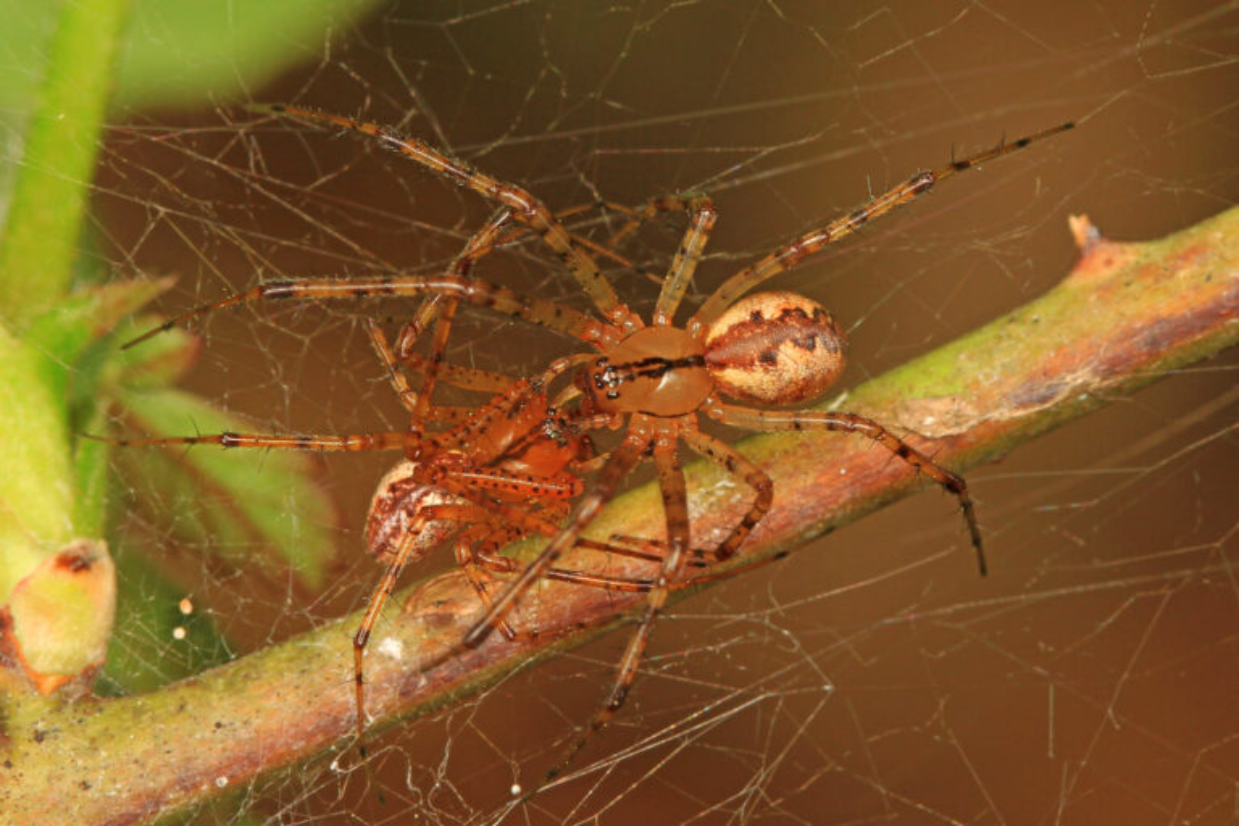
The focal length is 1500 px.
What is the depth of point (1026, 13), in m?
0.038
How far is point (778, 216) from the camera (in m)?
0.039
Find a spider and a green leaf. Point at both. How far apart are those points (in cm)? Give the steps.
Spider: pixel (660, 365), depth ≈ 3.5 cm
Green leaf: pixel (226, 488), depth ≈ 3.3 cm
Offset across the image ≈ 1.0 cm
Depth offset = 3.5 - 3.3 = 0.2 cm
Total distance = sqrt(offset across the image^2 + depth offset^2) = sqrt(1.0^2 + 0.2^2) = 1.0 cm
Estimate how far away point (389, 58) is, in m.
0.037
